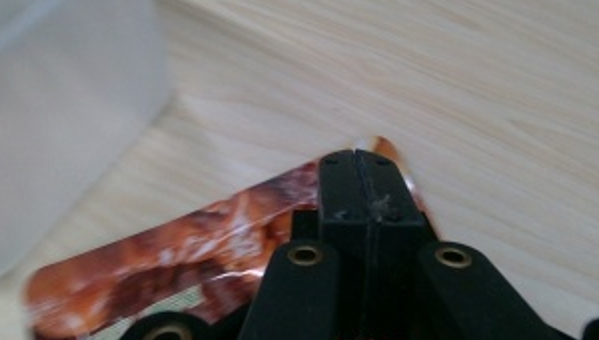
bin wall visible?
yes
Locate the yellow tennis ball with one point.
yellow tennis ball not visible
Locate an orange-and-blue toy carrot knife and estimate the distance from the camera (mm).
not visible
